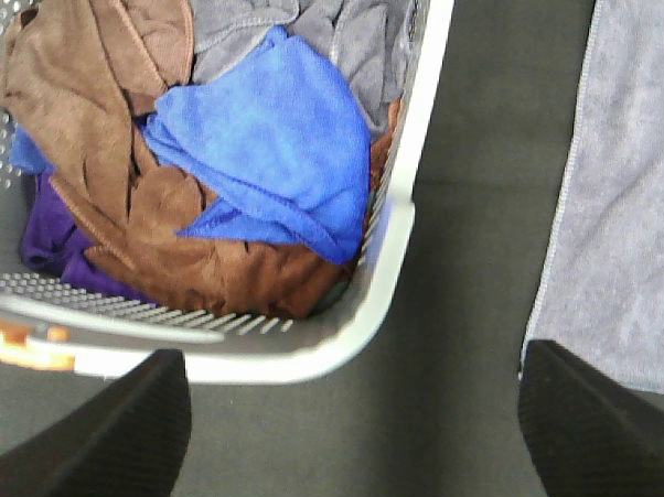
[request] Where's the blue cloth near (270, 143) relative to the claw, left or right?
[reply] Left
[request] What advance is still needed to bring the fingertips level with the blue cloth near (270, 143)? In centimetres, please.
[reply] About 25.2 centimetres
